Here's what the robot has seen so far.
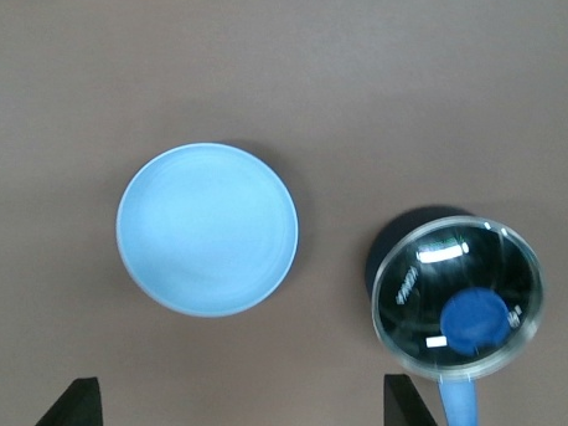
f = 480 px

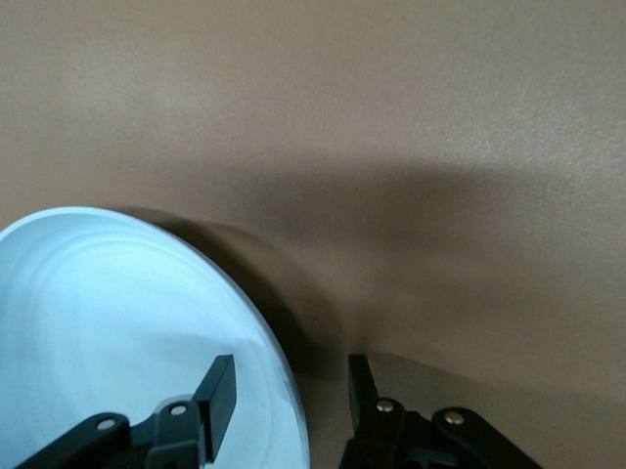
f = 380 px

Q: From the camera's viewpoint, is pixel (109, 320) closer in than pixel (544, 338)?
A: no
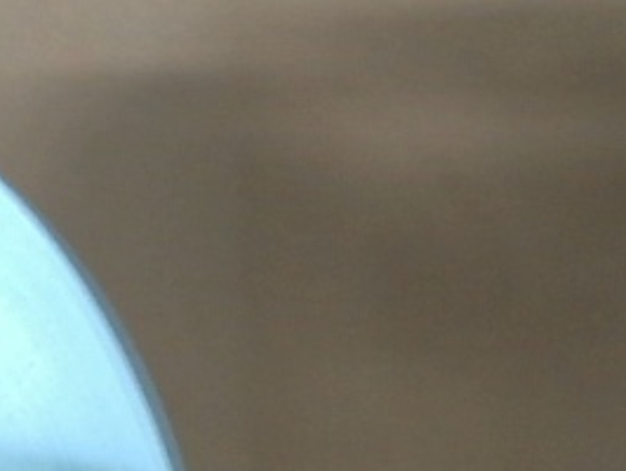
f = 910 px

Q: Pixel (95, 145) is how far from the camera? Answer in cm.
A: 38.3 centimeters
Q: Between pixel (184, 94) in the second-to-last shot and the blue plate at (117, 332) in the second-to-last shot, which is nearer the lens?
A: pixel (184, 94) in the second-to-last shot
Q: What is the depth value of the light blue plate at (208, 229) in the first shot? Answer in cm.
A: 54.8 centimeters
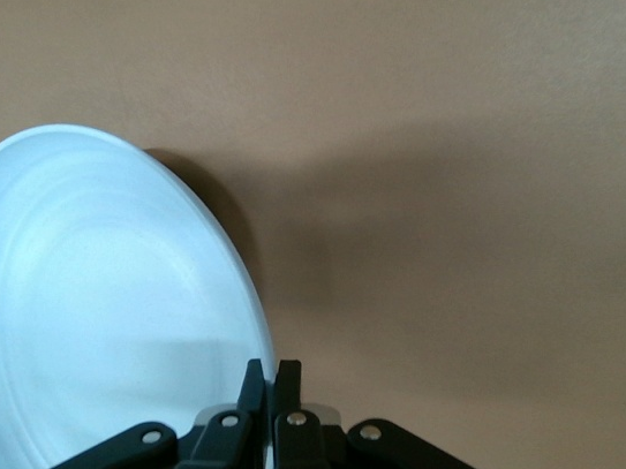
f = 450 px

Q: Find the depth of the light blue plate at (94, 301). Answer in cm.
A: 19.2 centimeters
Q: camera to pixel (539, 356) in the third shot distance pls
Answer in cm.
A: 32.2 centimeters
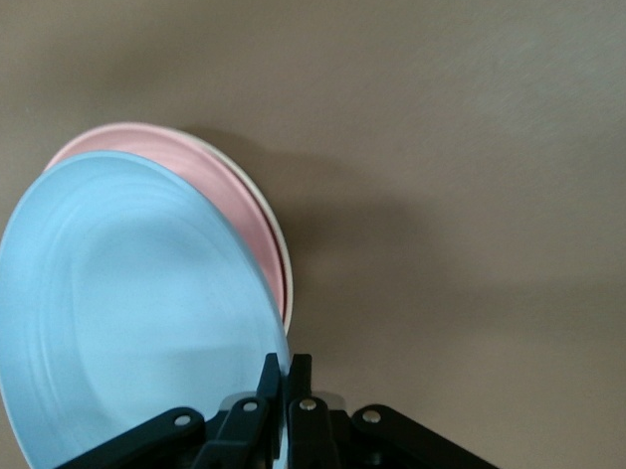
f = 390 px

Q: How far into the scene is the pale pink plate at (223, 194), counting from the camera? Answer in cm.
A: 21.8 centimeters
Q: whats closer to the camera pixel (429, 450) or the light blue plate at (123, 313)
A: pixel (429, 450)
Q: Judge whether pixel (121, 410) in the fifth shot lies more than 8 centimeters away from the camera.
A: yes
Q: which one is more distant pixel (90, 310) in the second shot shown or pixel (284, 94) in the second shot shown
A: pixel (90, 310) in the second shot shown
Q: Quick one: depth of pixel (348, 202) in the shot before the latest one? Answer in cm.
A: 33.5 centimeters
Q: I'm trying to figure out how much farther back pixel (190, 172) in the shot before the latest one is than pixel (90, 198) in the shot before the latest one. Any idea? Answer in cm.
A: 19.1 centimeters
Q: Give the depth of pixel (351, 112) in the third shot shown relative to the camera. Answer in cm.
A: 33.0 centimeters
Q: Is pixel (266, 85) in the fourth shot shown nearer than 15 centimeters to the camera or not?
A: no
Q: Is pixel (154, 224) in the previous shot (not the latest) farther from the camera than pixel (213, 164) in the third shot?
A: no
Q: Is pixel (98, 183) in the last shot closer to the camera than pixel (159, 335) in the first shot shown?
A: yes
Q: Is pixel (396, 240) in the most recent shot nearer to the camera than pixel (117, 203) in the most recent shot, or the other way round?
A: pixel (117, 203) in the most recent shot
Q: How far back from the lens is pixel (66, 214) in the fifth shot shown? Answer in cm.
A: 18.3 centimeters
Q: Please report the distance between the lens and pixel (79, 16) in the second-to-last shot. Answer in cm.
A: 36.6 centimeters
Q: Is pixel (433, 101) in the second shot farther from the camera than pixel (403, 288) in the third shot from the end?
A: no
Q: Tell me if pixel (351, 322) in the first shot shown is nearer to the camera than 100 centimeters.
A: yes
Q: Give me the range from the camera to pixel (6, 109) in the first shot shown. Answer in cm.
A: 51.8 centimeters
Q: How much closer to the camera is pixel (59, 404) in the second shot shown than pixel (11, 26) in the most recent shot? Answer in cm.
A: 5.8 centimeters
